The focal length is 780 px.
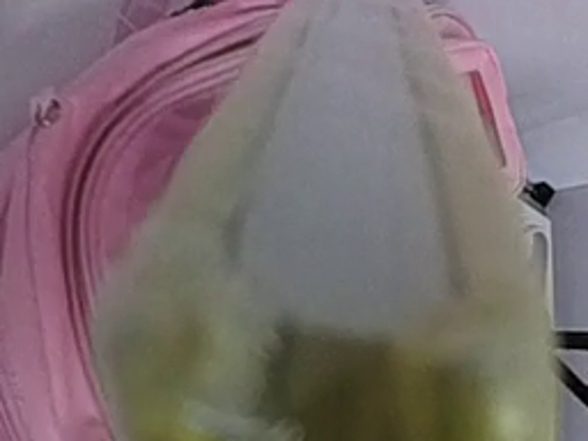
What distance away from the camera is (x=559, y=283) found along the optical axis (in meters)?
0.882

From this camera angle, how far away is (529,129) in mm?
770

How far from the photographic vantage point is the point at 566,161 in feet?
2.741

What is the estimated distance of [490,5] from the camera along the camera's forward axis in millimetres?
578

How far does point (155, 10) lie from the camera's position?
46.4 centimetres

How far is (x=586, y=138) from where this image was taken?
0.775 m

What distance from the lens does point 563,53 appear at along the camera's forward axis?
629 mm

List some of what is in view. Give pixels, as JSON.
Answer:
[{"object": "backpack", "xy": [12, 384]}]
